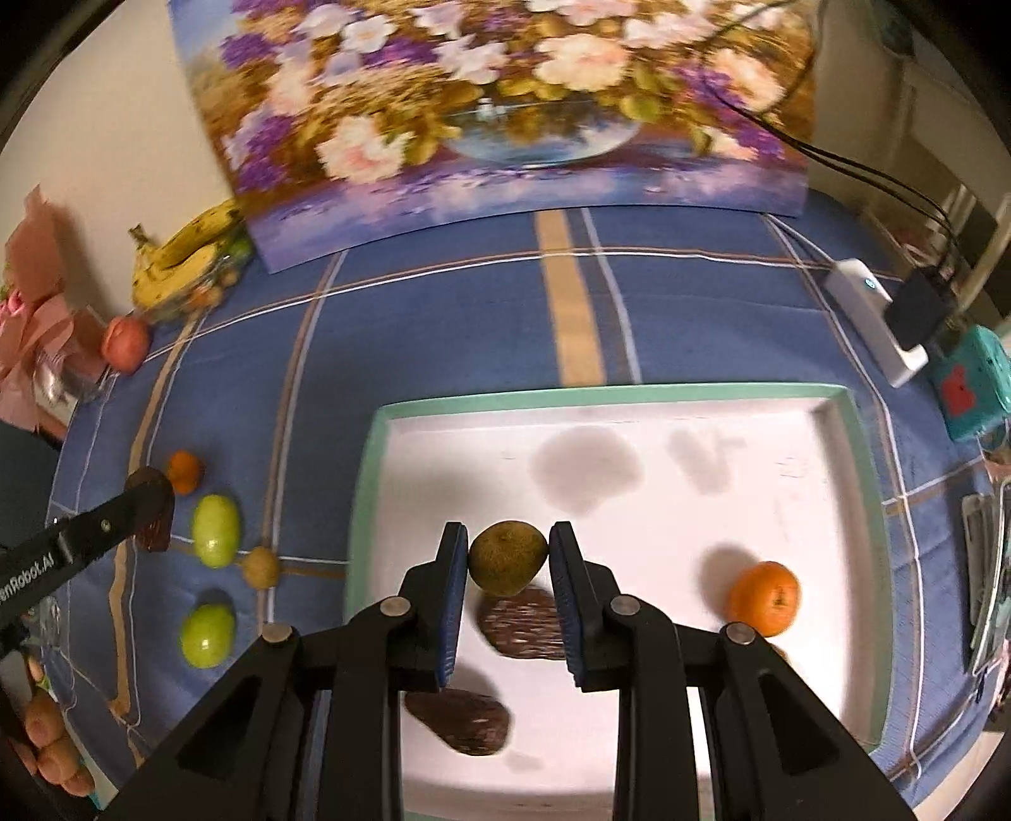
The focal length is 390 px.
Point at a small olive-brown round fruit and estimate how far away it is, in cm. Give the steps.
Position in the image: (507, 556)
Edges: (481, 531), (531, 581)
Span in the image = √((531 - 481)² + (581 - 531)²) = 71 px
Actual span ≈ 2.2 cm
Distance = focal length × actual span / span in the image = 390 × 2.2 / 71 = 12.1 cm
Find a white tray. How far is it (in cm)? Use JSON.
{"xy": [632, 398], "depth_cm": 19.9}
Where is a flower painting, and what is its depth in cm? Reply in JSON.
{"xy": [506, 108], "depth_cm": 23.5}
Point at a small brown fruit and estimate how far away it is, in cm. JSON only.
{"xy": [261, 567], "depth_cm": 19.1}
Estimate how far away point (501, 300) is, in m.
0.26
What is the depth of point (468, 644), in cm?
17.5
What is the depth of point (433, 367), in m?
0.25
